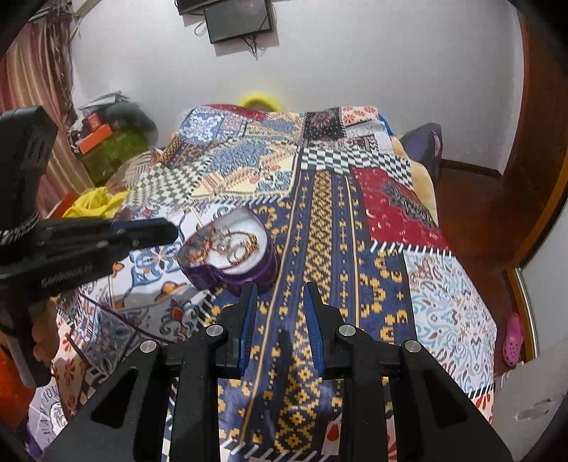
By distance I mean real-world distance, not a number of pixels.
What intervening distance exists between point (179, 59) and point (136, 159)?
0.80 meters

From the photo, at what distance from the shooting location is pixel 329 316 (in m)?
0.09

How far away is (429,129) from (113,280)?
1532 mm

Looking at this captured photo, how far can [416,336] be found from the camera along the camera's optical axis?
13.7 cm

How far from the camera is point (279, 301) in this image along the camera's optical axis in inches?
7.31

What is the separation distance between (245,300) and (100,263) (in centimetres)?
7.9

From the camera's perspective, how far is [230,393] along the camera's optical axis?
13.3cm

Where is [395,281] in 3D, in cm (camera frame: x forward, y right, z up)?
(17.7, 10.8, -4.3)

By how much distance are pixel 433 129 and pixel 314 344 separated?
1.45 m

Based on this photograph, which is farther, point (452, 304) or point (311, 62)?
point (311, 62)

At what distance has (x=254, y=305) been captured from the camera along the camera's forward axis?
10.2 cm

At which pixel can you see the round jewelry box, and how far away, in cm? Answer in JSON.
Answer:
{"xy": [231, 249], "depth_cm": 21.6}

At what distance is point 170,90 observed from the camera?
1.23 metres

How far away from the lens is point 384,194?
270mm

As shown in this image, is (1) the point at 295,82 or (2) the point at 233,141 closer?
(2) the point at 233,141

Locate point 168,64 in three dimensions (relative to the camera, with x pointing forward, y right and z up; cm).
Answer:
(106.6, -77.6, 122.0)

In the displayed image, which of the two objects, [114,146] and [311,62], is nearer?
[311,62]

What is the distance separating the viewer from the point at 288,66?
3.482 feet

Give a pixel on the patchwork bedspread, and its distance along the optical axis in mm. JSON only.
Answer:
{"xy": [355, 213], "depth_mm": 246}
